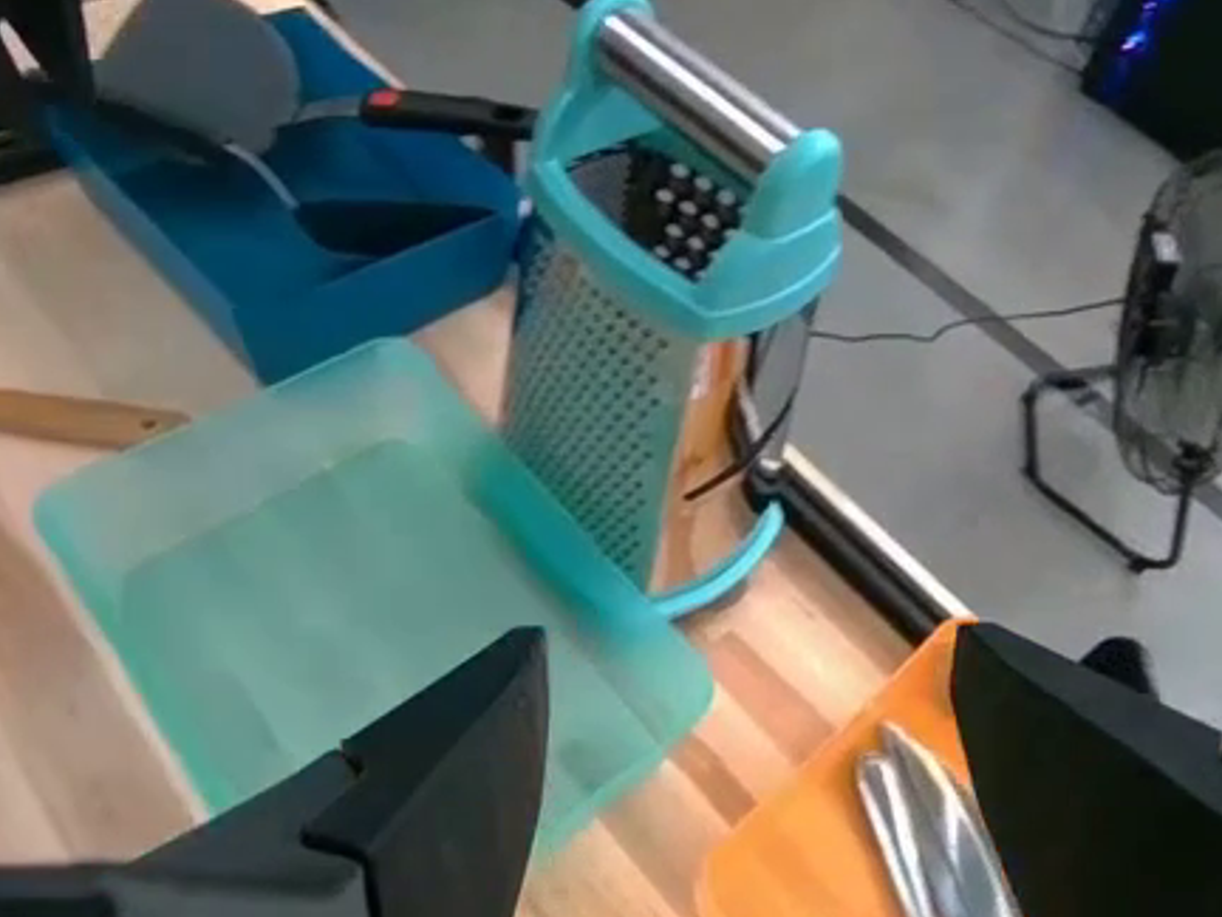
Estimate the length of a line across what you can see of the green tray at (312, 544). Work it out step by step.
Actual span ≈ 20.0 cm
Opposite edges: (174, 746), (560, 510)
Span in the image = sqrt((560 - 174)^2 + (746 - 510)^2) = 452 px
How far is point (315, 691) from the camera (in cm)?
42.4
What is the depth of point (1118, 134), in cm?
259.3
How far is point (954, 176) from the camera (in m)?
2.33
